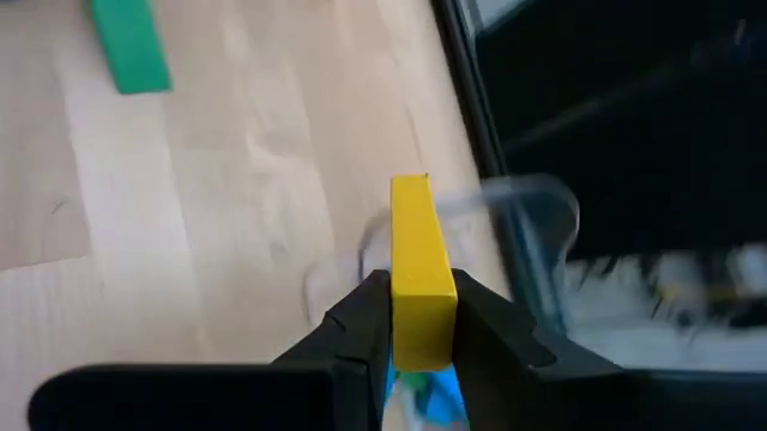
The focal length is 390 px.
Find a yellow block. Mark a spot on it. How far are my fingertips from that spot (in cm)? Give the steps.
Where the fingertips would meet: at (424, 283), depth ≈ 10.9 cm
Yellow block: at (424, 298), depth ≈ 8.7 cm
Forward = object depth − fingertip depth = 8.7 − 10.9 = -2.2 cm
Right of the fingertips ≈ -0.2 cm
Down from the fingertips ≈ 0.0 cm
Straight-line distance = √(forward² + right² + down²) = √((-2.2)² + (-0.2)² + 0.0²) = 2.2 cm
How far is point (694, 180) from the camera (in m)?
1.077
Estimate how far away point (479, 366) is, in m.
0.078
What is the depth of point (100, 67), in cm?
22.5
